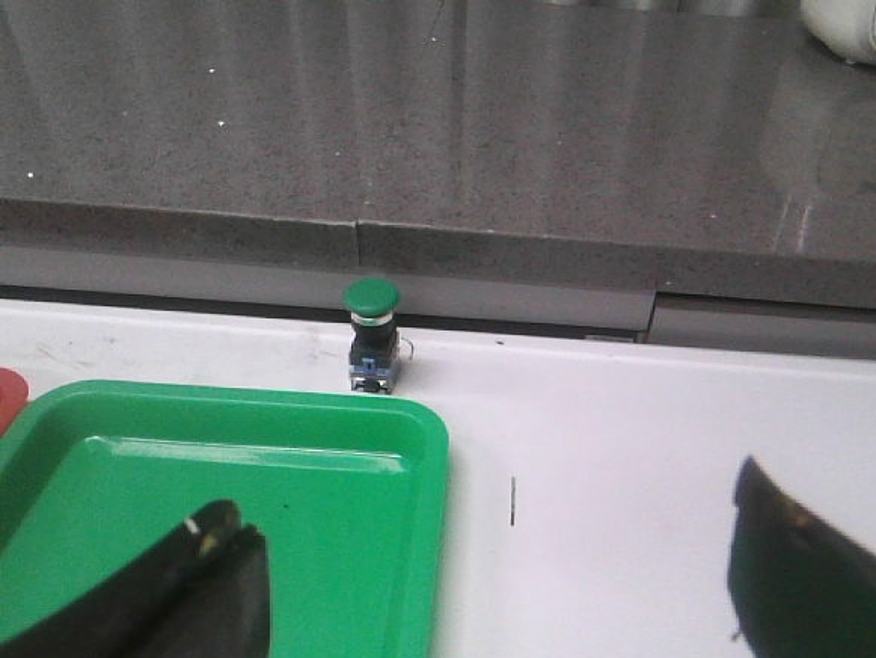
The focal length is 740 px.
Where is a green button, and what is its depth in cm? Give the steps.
Position in the image: (370, 298)
Opposite edges: (343, 298), (400, 298)
Span in the image = 400 − 343 = 57 px
Physical span ≈ 3.8 cm
Distance from the camera = focal length × physical span / span in the image = 740 × 3.8 / 57 = 49.3 cm
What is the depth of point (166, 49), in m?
0.780
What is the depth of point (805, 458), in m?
0.500
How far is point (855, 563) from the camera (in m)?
0.088
